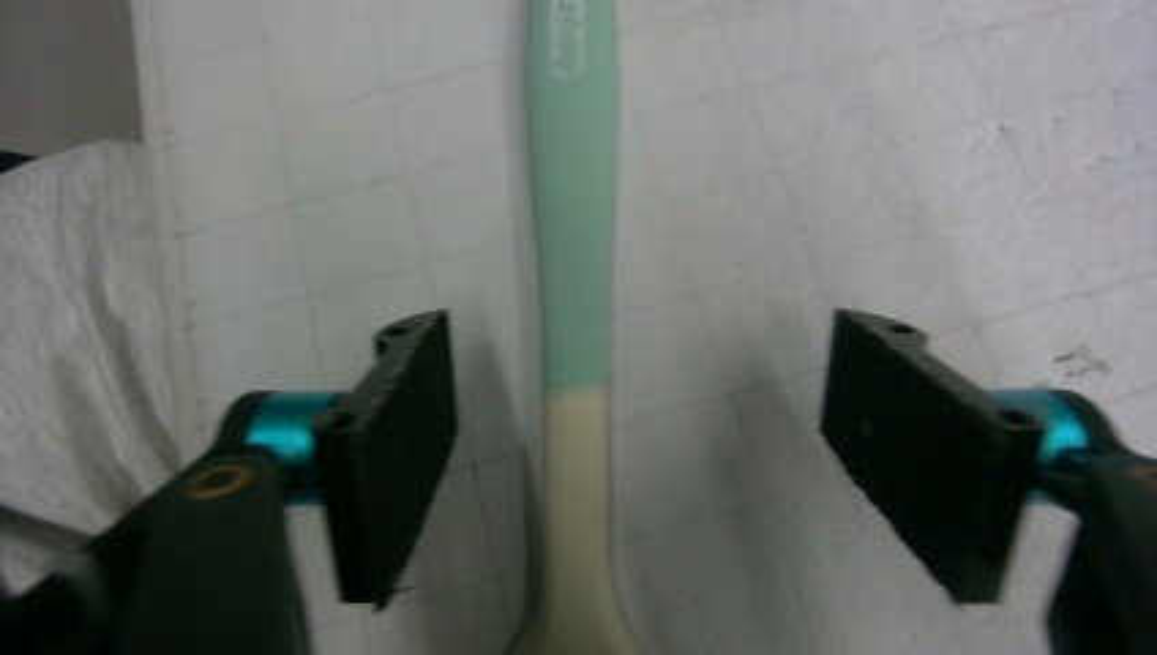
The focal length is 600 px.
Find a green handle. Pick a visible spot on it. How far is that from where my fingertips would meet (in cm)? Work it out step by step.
Where the fingertips would meet: pixel (624, 361), depth ~ 11.2 cm
Green handle: pixel (571, 55), depth ~ 12.0 cm
Forward = object depth - fingertip depth = 12.0 - 11.2 = 0.8 cm
Right of the fingertips ~ -1.0 cm
Down from the fingertips ~ -6.2 cm
Distance = sqrt(forward**2 + right**2 + down**2) = sqrt(0.8**2 + (-1.0)**2 + (-6.2)**2) = 6.3 cm
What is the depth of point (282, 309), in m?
0.114
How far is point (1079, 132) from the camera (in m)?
0.119
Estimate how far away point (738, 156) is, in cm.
11.9
